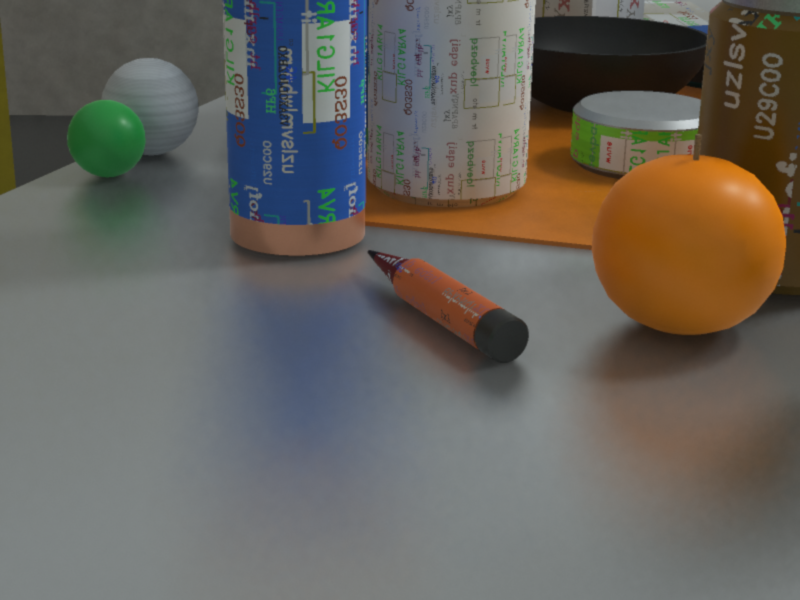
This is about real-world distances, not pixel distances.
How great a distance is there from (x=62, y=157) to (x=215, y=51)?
0.64 m

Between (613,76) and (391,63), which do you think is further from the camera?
(613,76)

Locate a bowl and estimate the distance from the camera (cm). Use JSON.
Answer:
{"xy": [610, 71], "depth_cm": 84.8}

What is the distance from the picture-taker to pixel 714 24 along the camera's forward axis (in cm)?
57.3

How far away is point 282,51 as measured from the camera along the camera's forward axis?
1.936 ft

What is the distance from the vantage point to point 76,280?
0.60 meters

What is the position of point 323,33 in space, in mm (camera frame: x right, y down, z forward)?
(-34, -118, 590)

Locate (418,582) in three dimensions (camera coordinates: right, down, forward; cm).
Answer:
(0.5, 8.0, 37.6)

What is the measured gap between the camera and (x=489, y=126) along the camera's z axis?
2.237 feet

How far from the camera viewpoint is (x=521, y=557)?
0.39 m

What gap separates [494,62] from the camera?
671 mm

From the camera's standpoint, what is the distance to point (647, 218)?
0.52m

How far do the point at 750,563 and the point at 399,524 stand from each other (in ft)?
0.34

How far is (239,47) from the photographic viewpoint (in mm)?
599

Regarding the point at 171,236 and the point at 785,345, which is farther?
the point at 171,236

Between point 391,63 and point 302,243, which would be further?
point 391,63

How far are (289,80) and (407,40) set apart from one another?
96 millimetres

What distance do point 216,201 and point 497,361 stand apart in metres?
0.25
